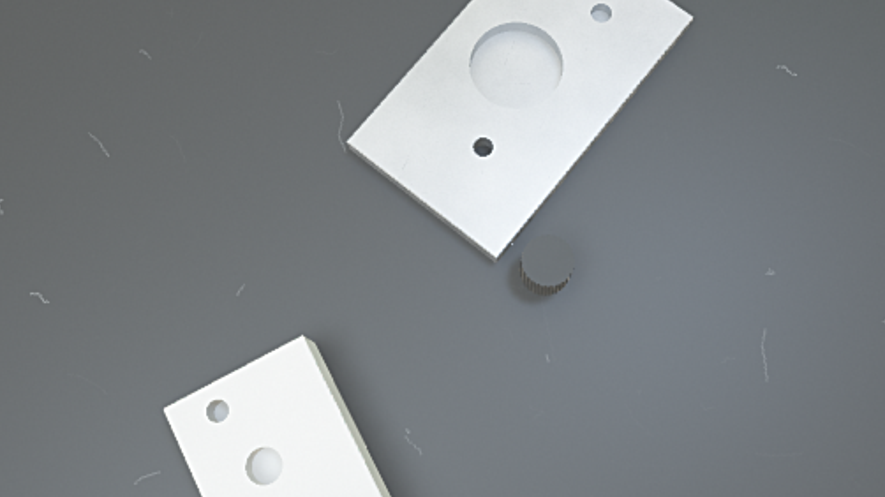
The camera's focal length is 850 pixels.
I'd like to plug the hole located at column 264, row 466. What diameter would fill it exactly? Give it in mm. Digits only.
14
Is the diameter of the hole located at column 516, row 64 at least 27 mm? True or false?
True.
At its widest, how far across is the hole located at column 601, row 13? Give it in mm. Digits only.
9
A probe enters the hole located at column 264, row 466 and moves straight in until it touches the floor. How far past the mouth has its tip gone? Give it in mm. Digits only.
9
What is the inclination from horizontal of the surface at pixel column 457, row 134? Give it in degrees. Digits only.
0
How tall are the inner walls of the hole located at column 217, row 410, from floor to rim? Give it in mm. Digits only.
10
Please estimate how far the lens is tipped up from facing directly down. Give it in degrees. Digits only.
14
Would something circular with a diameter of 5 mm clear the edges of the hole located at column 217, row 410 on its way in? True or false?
True.
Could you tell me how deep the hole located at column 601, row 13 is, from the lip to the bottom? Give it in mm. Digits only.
6
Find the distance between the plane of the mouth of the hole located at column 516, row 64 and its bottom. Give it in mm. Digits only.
8
